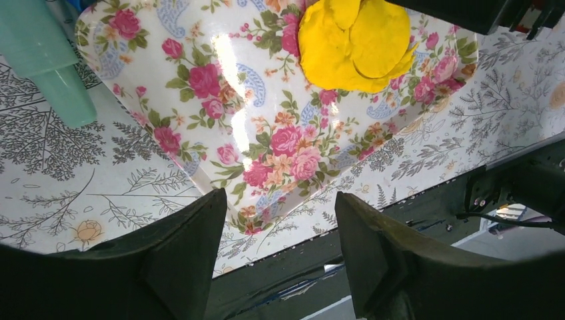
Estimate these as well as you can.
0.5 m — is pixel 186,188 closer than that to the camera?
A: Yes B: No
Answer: A
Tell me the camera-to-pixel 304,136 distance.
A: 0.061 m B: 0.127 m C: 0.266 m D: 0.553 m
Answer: C
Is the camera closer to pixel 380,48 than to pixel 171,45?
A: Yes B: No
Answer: B
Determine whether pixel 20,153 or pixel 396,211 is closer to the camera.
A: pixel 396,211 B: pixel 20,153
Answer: B
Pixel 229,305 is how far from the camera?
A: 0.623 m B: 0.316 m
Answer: B
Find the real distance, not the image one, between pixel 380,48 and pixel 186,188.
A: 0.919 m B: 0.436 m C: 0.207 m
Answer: C
